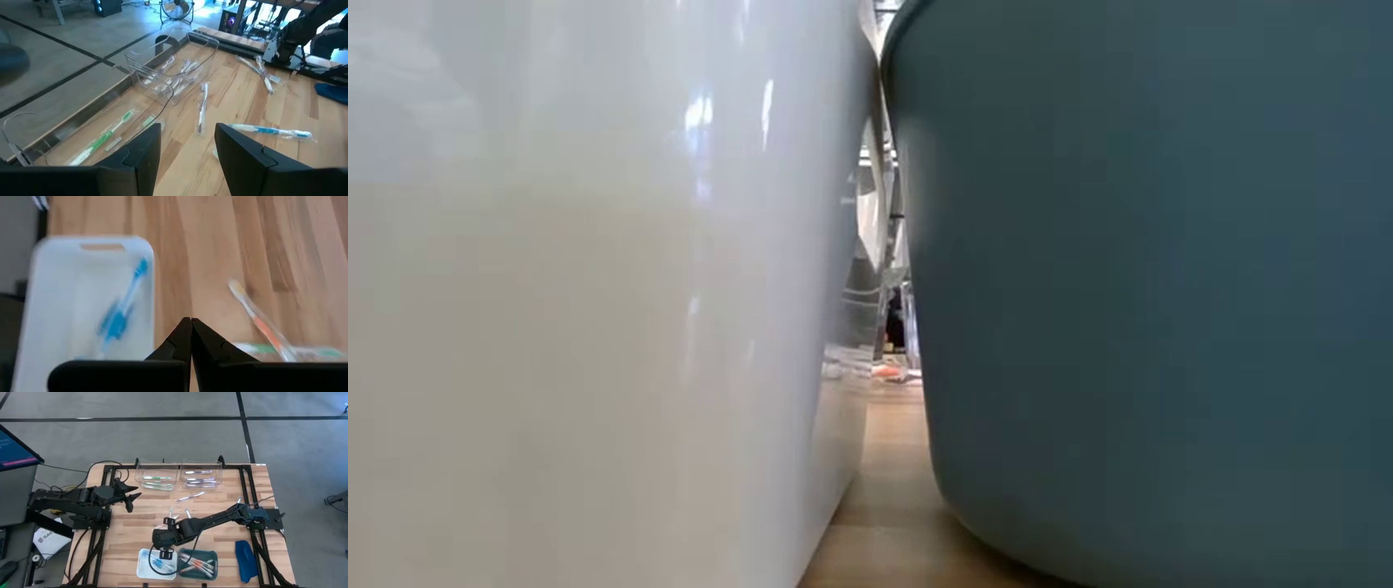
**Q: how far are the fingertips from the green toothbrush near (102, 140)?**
About 31.5 cm.

